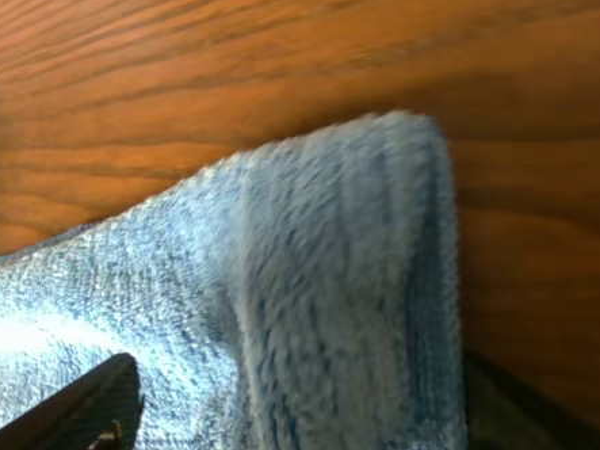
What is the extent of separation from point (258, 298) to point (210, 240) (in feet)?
0.09

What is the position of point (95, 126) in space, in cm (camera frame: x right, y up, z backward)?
(-8.1, 3.9, -17.2)

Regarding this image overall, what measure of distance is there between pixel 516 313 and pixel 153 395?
0.11 m

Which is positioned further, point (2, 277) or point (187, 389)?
point (2, 277)

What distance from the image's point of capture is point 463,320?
0.10 m

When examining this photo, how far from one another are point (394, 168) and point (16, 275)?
0.520 ft

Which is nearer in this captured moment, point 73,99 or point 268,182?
point 268,182

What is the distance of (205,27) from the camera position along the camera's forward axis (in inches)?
5.54

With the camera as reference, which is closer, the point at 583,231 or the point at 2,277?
the point at 583,231

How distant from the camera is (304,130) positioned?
0.399 feet

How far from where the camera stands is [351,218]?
0.09 m

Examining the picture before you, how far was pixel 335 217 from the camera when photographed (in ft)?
0.30

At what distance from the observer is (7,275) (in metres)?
0.17

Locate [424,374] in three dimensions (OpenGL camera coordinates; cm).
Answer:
(2.6, -3.1, -9.2)

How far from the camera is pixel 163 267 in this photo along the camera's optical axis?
0.13m

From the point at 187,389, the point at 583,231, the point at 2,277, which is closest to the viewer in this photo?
the point at 583,231

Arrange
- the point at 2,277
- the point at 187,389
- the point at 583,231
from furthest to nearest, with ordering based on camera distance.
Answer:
1. the point at 2,277
2. the point at 187,389
3. the point at 583,231

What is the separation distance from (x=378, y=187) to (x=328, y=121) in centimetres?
3.5

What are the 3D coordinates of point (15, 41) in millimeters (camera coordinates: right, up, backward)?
(-136, 88, -205)

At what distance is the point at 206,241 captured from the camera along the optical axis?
118 millimetres

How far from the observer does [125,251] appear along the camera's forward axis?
140 mm

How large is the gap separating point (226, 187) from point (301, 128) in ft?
0.09

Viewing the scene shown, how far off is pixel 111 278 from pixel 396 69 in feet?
0.35
